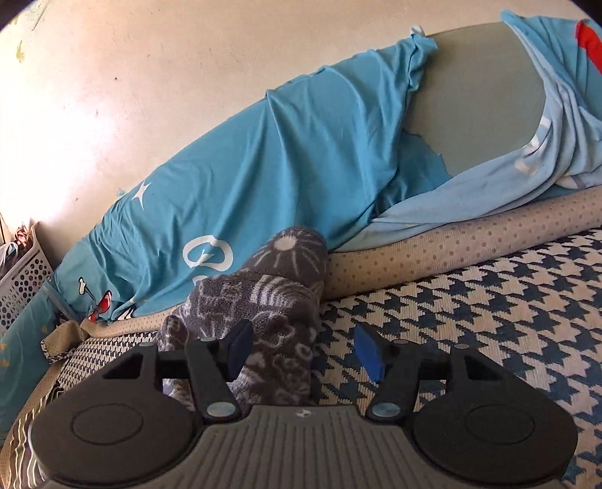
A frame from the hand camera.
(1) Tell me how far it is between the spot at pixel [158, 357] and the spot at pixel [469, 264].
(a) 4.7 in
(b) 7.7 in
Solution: b
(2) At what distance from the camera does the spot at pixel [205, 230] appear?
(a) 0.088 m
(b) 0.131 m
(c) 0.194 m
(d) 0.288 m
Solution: d
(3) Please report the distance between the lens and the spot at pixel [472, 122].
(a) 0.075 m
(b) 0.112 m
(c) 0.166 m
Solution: c
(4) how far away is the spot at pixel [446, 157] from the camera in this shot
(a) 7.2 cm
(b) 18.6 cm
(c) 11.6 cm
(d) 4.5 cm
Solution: b
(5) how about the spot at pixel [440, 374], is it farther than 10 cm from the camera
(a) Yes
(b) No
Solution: b
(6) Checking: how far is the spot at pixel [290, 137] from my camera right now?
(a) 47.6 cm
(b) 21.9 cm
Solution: b
